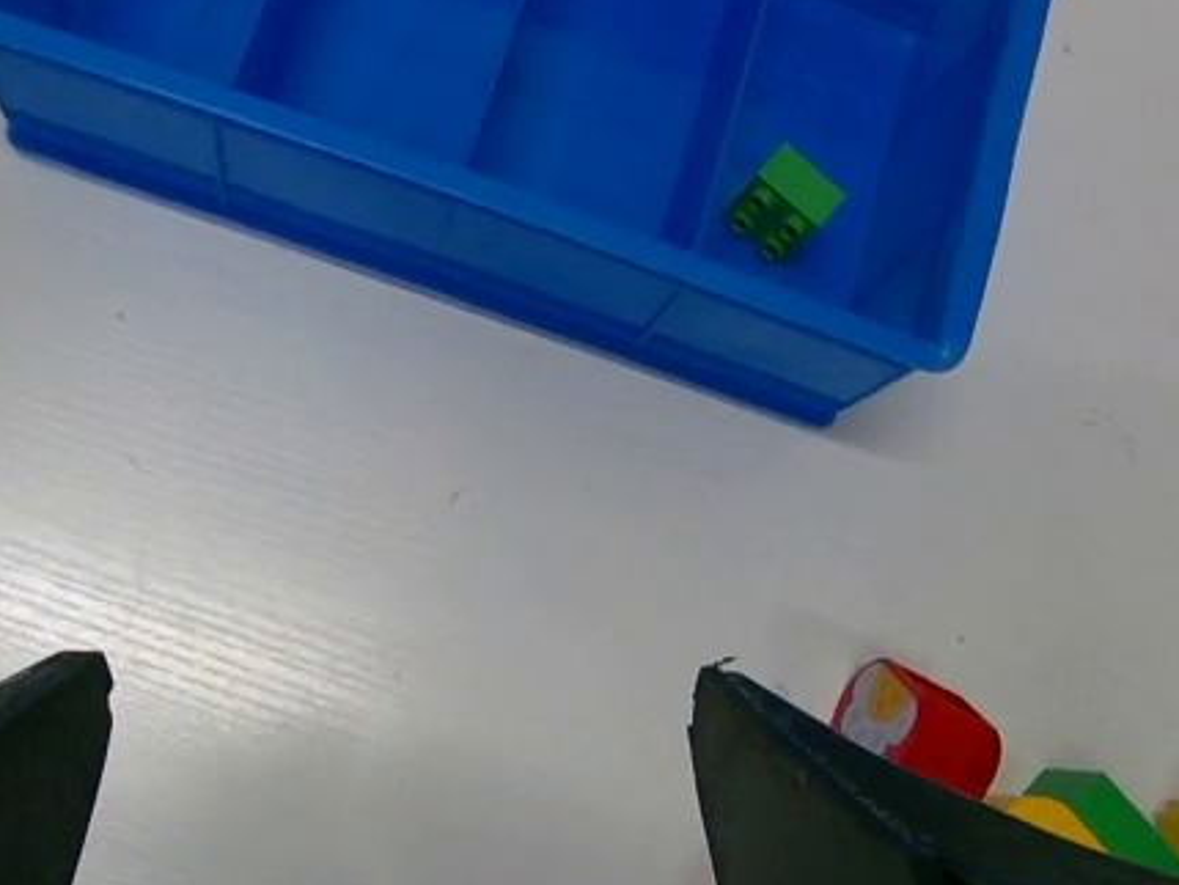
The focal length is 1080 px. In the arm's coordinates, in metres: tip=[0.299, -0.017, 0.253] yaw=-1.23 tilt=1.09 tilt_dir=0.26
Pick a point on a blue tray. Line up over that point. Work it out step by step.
Blue tray: pixel (386, 188)
Where the gripper would land: (322, 747)
Error right in the image ≈ 0.013 m
Error up in the image ≈ 0.176 m
Image right, in the arm's axes = (cos(yaw), sin(yaw)) = (cos(-1.23), sin(-1.23)) = (0.334, -0.942)
Image up, in the arm's axes = (-sin(yaw), cos(yaw)) = (0.942, 0.334)
Move = error right × image right + error up × image up = 0.013 × (0.334, -0.942) + 0.176 × (0.942, 0.334) = (0.170, 0.047) m
Goal = tip + move = (0.299, -0.017) + (0.170, 0.047) = (0.469, 0.030) m
Distance to move = √(0.170² + 0.047²) = 0.176 m
Lined up before the move (within 0.02 m)? 0.176 ≥ 0.02, so no
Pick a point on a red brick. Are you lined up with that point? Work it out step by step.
Red brick: pixel (905, 726)
Where the gripper would land: (322, 747)
Error right in the image ≈ 0.190 m
Error up in the image ≈ 0.006 m
Image right, in the arm's axes = (cos(yaw), sin(yaw)) = (cos(-1.23), sin(-1.23)) = (0.334, -0.942)
Image up, in the arm's axes = (-sin(yaw), cos(yaw)) = (0.942, 0.334)
Move = error right × image right + error up × image up = 0.190 × (0.334, -0.942) + 0.006 × (0.942, 0.334) = (0.069, -0.177) m
Goal = tip + move = (0.299, -0.017) + (0.069, -0.177) = (0.368, -0.194) m
Distance to move = √(0.069² + (-0.177)²) = 0.190 m
Lined up (within 0.02 m)? 0.190 ≥ 0.02, so no
